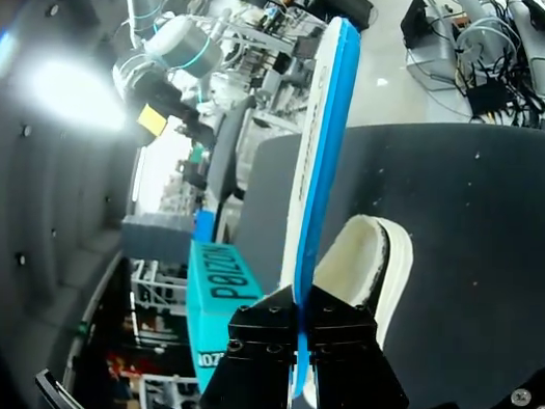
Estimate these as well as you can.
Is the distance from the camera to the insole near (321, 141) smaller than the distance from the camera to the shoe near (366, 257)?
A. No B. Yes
B
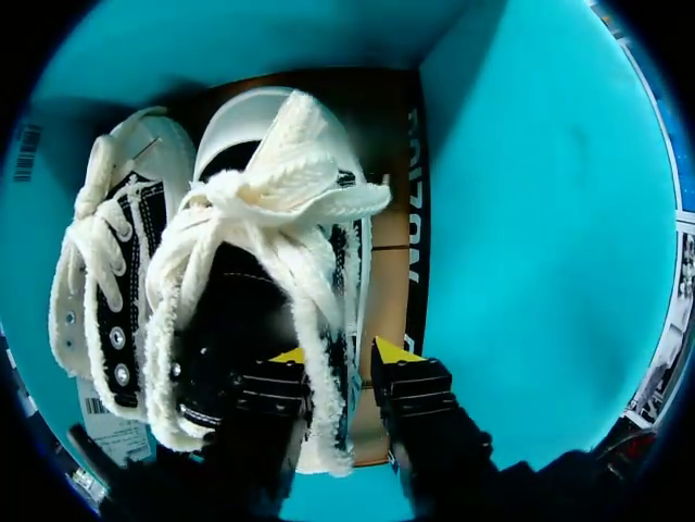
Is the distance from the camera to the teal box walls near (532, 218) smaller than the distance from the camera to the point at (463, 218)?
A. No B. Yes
B
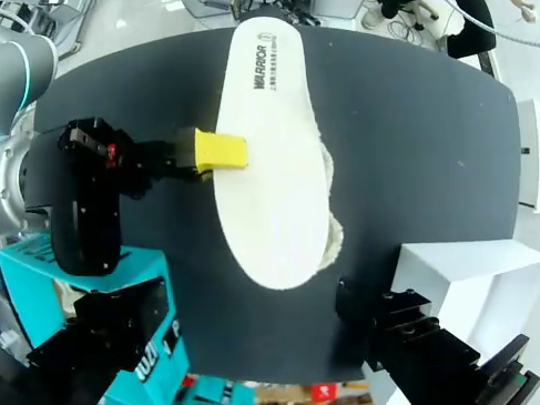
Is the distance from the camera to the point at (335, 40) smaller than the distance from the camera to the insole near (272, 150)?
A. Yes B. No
B
